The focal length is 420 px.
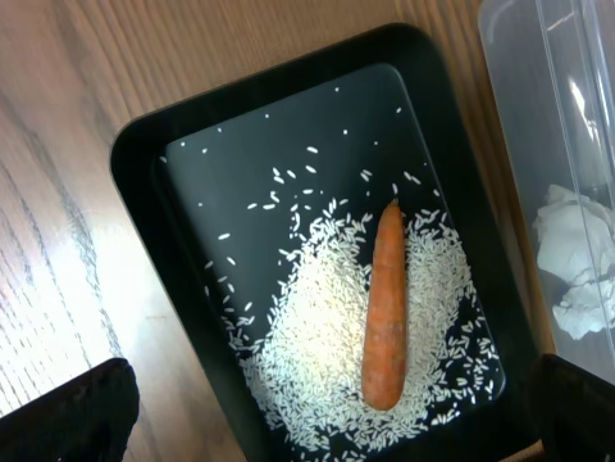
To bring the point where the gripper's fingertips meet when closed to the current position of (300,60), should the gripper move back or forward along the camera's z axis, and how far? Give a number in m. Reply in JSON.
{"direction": "forward", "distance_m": 0.124}

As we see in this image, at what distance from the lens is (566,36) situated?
0.272m

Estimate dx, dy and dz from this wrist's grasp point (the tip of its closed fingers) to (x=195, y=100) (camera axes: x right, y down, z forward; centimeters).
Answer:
(-6.2, -10.1, 12.3)

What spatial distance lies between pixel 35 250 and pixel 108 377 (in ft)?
0.695

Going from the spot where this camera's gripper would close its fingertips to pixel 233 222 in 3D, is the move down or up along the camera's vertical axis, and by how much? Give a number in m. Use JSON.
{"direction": "up", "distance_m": 0.039}

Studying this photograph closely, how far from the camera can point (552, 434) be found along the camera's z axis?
84 millimetres

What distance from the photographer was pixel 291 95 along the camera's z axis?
10.14 inches

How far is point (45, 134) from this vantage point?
0.251m

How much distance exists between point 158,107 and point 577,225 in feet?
0.884

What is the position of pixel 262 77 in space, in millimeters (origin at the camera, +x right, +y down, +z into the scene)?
(-24, -81, 222)

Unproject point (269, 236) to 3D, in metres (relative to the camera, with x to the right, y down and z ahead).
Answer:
(-0.024, 0.004, 0.266)

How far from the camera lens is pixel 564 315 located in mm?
272

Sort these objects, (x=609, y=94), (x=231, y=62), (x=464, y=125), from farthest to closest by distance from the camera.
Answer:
(x=609, y=94), (x=231, y=62), (x=464, y=125)

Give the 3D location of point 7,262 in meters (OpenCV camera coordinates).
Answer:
(-0.180, 0.019, 0.257)

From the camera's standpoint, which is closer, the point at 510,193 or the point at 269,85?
the point at 269,85

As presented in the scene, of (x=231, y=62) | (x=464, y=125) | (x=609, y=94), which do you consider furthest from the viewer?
(x=609, y=94)

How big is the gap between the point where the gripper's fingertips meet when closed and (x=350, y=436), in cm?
22.1

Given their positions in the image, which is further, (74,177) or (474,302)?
(474,302)

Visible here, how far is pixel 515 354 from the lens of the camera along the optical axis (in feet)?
0.906

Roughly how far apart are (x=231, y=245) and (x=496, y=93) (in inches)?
7.87

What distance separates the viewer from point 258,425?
27.6 cm

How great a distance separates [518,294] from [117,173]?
0.788 feet

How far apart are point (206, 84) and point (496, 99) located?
18.6cm

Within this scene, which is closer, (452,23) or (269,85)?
(269,85)

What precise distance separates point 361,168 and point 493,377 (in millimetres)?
178

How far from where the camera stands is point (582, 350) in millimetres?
276

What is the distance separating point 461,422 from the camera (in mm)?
292
